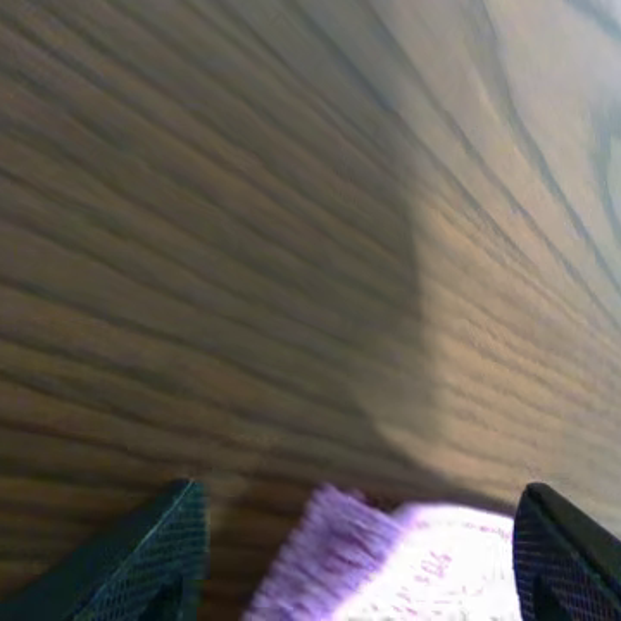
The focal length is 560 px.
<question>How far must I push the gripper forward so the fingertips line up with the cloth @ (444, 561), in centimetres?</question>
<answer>Still 3.2 centimetres.</answer>
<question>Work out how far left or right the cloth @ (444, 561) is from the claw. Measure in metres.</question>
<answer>Should be 0.025 metres right.</answer>
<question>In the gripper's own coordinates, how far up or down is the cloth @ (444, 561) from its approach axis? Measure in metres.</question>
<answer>Move 0.051 metres down.</answer>
